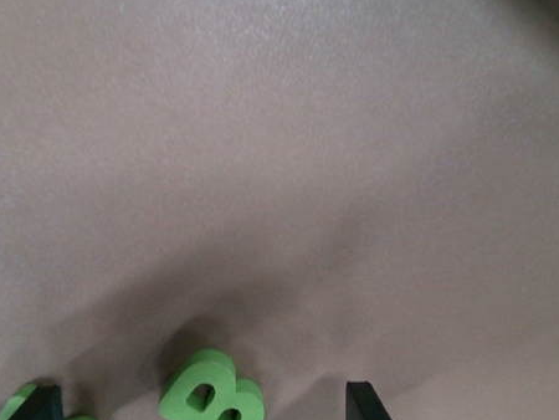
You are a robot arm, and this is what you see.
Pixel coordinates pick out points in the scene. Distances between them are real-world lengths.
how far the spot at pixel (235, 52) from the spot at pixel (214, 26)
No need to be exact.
About 1 cm.
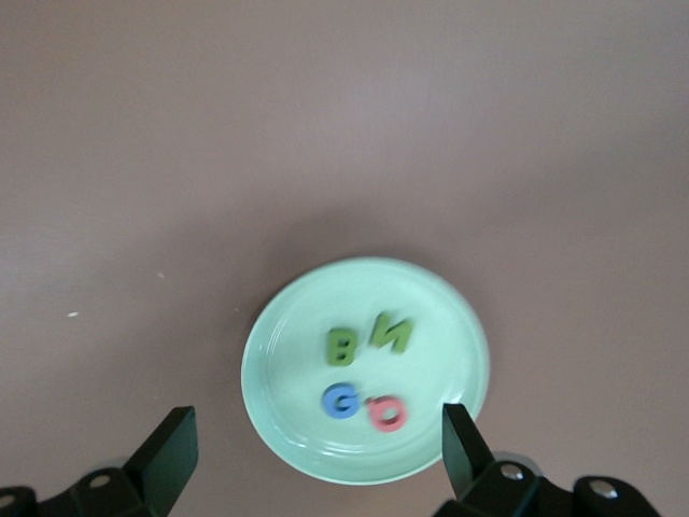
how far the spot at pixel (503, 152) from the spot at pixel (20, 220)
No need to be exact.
About 38 cm.
